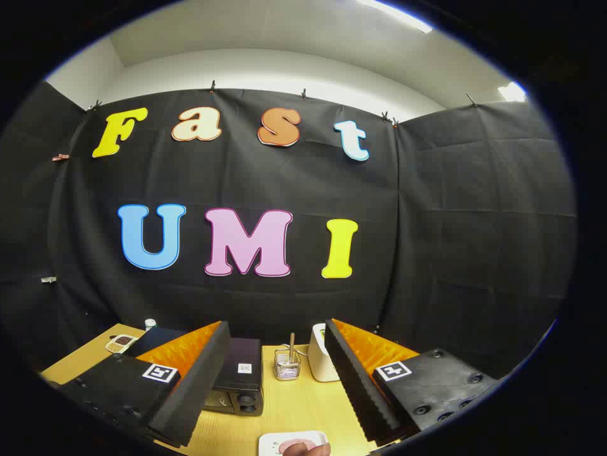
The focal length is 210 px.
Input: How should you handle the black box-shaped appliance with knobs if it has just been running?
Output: Carefully, as it may be hot
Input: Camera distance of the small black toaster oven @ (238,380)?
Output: Somewhere near 28.0 centimeters.
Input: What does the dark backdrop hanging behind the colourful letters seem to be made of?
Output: Black fabric
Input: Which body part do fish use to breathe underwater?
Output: Their gills
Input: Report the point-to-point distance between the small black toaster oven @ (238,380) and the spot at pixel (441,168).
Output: 117.7 centimeters
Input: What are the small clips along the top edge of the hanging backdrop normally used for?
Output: Holding fabric in place
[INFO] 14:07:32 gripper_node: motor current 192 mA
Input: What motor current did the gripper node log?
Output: The gripper node logged a motor current of 192 mA.
